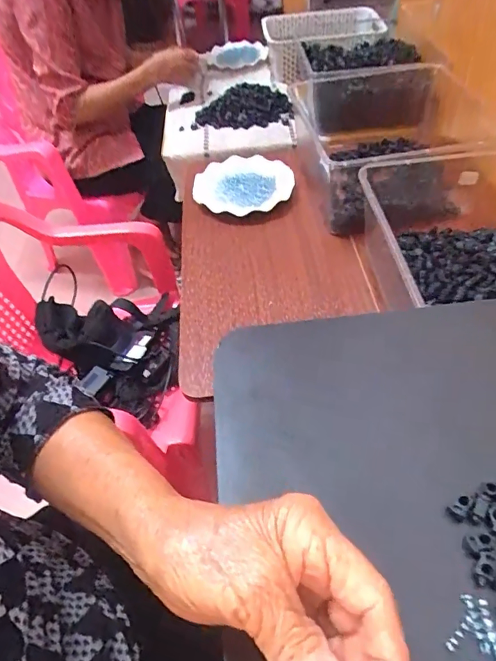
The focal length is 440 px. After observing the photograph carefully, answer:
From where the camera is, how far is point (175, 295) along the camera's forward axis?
98.7 cm

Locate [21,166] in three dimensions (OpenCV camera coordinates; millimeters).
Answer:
(-656, -476, 1289)

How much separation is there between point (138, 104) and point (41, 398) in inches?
55.15

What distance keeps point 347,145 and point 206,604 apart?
3.614 feet

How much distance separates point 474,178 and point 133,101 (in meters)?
1.173

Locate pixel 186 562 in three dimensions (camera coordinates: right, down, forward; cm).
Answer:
(-2.7, 10.0, 19.1)

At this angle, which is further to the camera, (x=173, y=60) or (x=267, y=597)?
(x=173, y=60)

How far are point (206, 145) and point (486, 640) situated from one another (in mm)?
1096

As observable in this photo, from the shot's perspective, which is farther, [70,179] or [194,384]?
[70,179]

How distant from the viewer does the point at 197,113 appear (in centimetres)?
114.6

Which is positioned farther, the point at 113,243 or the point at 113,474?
the point at 113,243

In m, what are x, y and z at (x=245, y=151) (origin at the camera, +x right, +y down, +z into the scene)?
(-0.005, -0.410, 1.018)

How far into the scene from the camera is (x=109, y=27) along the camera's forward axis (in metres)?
1.258

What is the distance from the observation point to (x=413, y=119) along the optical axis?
128.0 centimetres

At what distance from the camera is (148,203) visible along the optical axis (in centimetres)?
139.2

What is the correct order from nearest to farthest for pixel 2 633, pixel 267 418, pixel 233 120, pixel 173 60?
pixel 2 633 → pixel 267 418 → pixel 233 120 → pixel 173 60

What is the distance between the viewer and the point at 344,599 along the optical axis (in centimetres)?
18.0

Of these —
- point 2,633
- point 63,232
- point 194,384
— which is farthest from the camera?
point 63,232

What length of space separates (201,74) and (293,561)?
4.667ft

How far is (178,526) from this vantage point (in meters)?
0.203

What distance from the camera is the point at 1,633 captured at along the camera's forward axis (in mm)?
219

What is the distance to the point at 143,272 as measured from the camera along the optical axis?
149.2cm

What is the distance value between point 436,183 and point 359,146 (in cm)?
35.6
